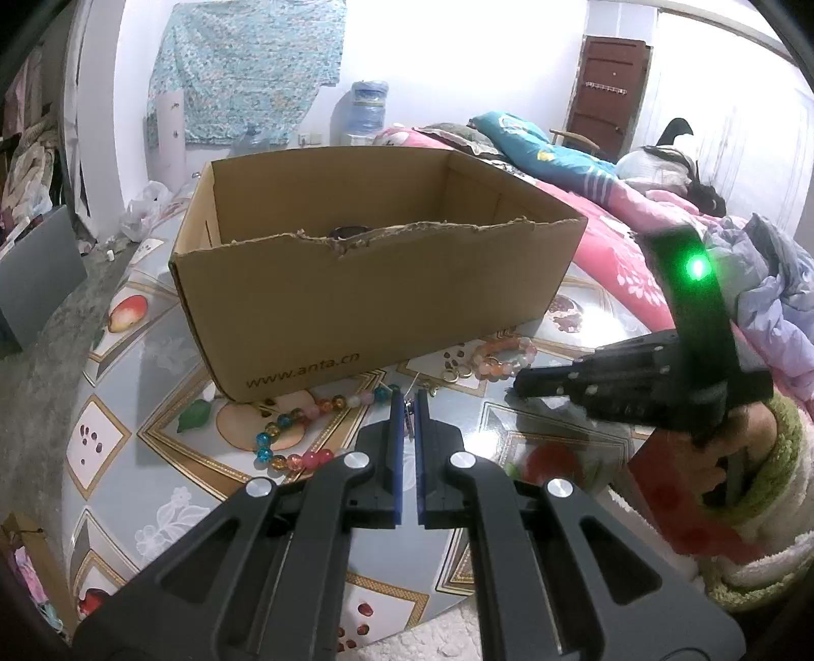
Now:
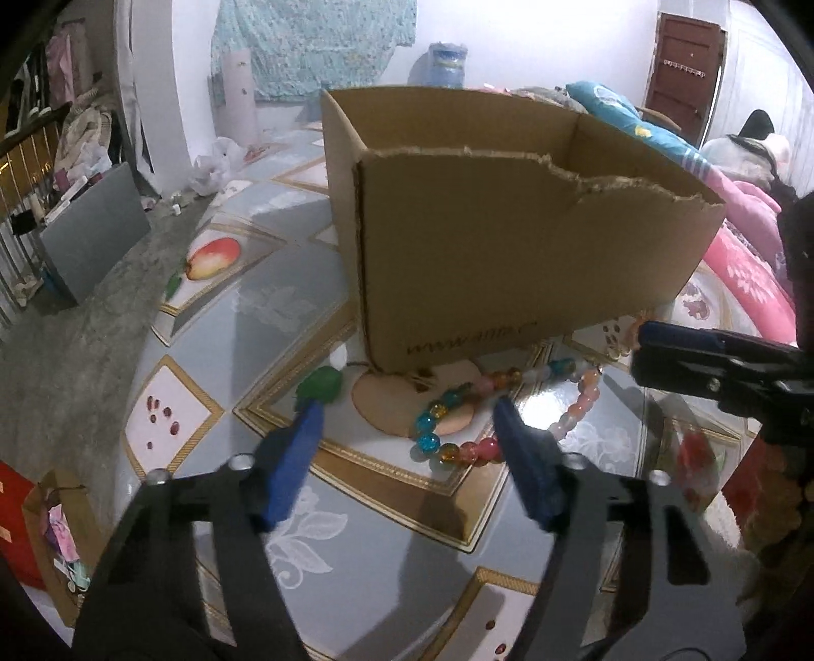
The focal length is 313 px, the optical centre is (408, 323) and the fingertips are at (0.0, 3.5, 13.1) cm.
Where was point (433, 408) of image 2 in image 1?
[268, 428]
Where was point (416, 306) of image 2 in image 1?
[238, 352]
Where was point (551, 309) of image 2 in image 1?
[373, 342]
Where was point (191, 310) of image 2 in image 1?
[110, 358]
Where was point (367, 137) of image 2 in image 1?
[229, 208]
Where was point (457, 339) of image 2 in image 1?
[284, 373]
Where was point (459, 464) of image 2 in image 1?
[290, 472]
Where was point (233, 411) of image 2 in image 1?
[137, 433]
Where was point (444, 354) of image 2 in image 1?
[281, 386]
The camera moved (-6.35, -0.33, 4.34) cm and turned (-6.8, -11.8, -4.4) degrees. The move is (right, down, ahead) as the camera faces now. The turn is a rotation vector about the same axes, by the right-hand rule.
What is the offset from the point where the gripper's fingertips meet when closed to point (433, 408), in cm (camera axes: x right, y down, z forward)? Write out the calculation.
In image 1: (268, 428)
Lens distortion: too large to triangulate
Depth by eye ≈ 14.5 cm
Right of the camera = (x - centre x) × depth / focal length = (433 - 408) × 14.5 / 313 = 1.2 cm
Down from the camera = (y - centre y) × depth / focal length = (408 - 323) × 14.5 / 313 = 3.9 cm
Offset = (right, down, depth) - fingertips = (1.2, 3.9, 14.5) - (0.0, 3.5, 13.1) = (1.2, 0.4, 1.4) cm
Would closing now pinch that exact spot? maybe
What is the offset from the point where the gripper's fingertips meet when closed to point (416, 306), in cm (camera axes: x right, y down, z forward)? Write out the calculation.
In image 1: (238, 352)
Lens distortion: too large to triangulate
Depth by eye ≈ 12.6 cm
Right of the camera = (x - centre x) × depth / focal length = (416 - 408) × 12.6 / 313 = 0.3 cm
Down from the camera = (y - centre y) × depth / focal length = (306 - 323) × 12.6 / 313 = -0.7 cm
Offset = (right, down, depth) - fingertips = (0.3, -0.7, 12.6) - (0.0, 3.5, 13.1) = (0.3, -4.2, -0.5) cm
Would closing now pinch that exact spot? no
